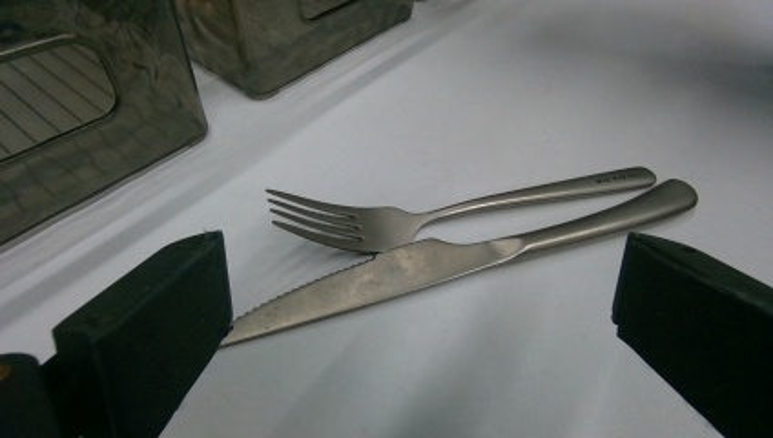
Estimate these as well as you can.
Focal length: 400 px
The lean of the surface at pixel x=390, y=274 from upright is 87°.
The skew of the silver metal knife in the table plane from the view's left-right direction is 19°.
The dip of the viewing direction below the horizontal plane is 51°.
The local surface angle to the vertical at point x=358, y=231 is 80°.
